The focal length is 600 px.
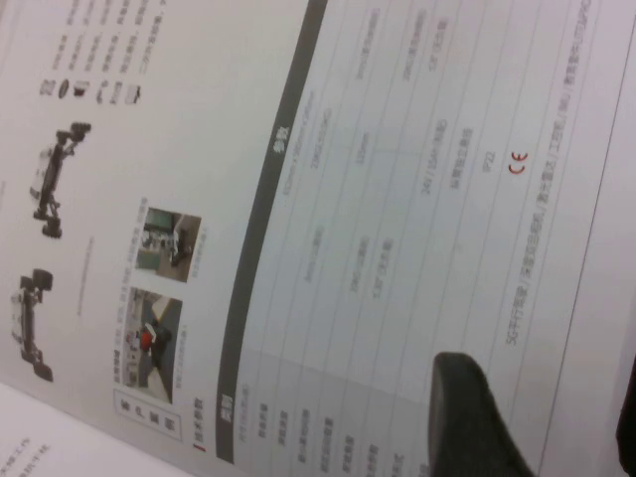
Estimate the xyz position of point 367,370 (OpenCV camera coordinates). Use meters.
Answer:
(0.016, 0.038, 0.184)

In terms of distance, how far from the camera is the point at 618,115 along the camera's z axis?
16.3 cm

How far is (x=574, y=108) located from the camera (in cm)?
16.7

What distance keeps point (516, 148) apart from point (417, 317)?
0.056 meters

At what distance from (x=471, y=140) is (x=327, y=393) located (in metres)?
0.089

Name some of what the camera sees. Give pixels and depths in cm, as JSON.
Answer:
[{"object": "page", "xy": [349, 200], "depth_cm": 19.1}]

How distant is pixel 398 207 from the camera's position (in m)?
0.184

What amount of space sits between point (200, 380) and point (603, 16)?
0.171 metres

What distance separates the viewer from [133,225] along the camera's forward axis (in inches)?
9.08

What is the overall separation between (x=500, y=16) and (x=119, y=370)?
184 millimetres

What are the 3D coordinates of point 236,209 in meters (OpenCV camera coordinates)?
(-0.028, -0.013, 0.210)

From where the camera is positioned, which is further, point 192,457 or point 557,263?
point 192,457

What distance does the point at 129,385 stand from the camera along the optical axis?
0.764 feet

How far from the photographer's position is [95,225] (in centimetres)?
24.0

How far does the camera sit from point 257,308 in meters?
0.203

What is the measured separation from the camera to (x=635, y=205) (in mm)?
158
